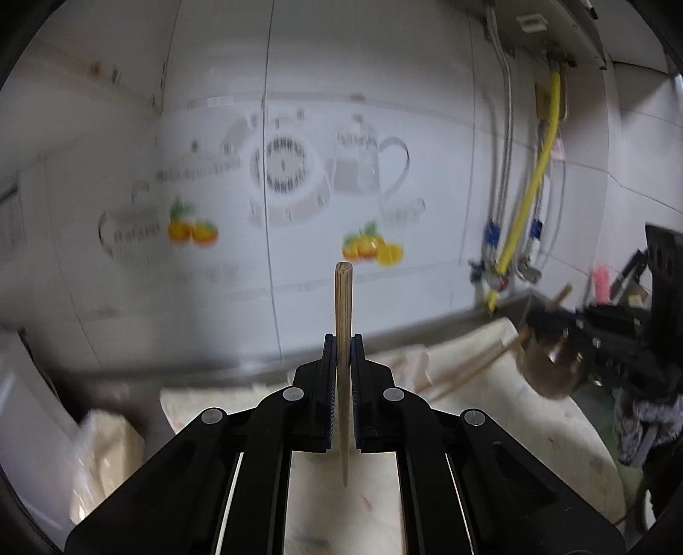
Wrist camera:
lens-to-tiled wall at 385,85 distance: 11.0 inches
pixel 470,206 depth (from camera): 16.1 inches
pixel 453,132 z-depth: 13.4 inches
pixel 261,113 camera depth: 9.8 inches
